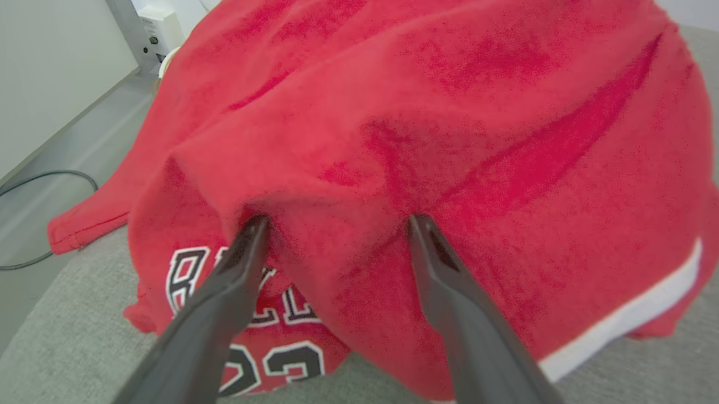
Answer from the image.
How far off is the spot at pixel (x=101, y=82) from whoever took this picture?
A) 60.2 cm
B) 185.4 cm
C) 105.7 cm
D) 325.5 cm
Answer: A
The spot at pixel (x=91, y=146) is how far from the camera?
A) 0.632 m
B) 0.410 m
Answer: A
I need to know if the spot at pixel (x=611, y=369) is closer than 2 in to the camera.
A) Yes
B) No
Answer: B
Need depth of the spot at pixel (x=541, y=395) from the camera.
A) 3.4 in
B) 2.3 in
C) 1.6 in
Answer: B
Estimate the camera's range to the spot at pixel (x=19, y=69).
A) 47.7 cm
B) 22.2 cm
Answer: A
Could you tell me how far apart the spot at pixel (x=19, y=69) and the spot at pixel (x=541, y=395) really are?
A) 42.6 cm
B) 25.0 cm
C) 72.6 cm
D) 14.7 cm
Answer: C
